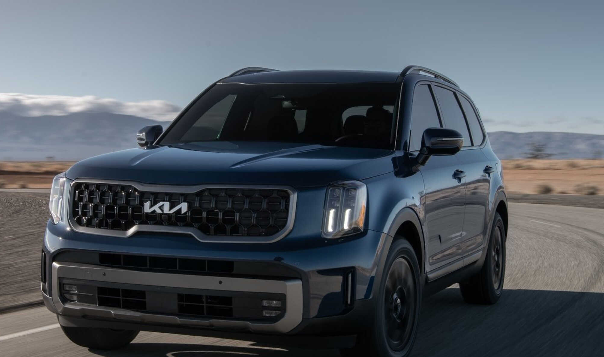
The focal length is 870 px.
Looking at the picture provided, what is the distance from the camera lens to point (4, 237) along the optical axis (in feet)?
43.9

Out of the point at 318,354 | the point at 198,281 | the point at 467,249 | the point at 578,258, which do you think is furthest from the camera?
the point at 578,258

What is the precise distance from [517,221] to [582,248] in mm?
5689

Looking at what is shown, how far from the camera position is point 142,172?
4.85 meters

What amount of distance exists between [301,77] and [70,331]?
8.43 feet

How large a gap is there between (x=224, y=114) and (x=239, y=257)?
2.33 m

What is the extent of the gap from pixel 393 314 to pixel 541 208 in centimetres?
1955

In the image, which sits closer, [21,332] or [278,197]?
[278,197]

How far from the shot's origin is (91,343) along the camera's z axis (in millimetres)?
5644

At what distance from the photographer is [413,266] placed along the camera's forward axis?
5.50 meters

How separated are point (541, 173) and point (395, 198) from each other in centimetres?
7032

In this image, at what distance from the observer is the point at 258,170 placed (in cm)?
472

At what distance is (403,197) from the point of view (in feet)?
17.5

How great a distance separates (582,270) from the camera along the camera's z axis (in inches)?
400

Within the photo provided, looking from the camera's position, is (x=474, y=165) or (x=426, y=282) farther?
(x=474, y=165)

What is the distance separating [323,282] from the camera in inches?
181

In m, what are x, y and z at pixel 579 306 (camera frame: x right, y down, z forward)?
(2.47, 1.13, 7.71)

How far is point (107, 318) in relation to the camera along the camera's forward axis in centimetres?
483

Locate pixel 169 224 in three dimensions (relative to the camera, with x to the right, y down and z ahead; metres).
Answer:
(-0.72, 0.25, 4.71)

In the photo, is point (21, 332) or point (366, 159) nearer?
point (366, 159)

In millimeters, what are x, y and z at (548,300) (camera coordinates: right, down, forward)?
(2287, 1132, 8048)

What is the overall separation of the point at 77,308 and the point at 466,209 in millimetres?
3301

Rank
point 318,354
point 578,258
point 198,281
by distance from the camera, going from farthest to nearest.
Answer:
point 578,258, point 318,354, point 198,281
